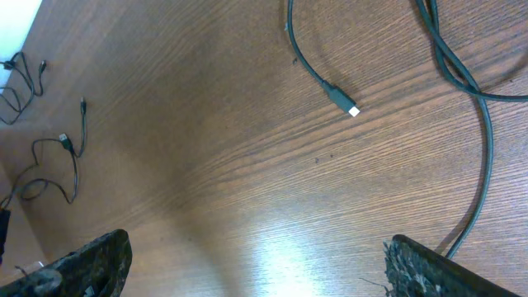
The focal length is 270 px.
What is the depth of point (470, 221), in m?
0.205
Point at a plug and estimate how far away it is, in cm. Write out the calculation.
Position in the image: (341, 99)
Edges: (323, 83), (357, 114)
Size in the image = √((357 − 323)² + (114 − 83)²) = 46 px
Real size ≈ 4.1 cm
Depth = focal length × real size ÷ size in the image = 270 × 4.1 ÷ 46 = 24.1 cm
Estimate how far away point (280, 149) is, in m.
0.282
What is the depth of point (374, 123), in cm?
22.9
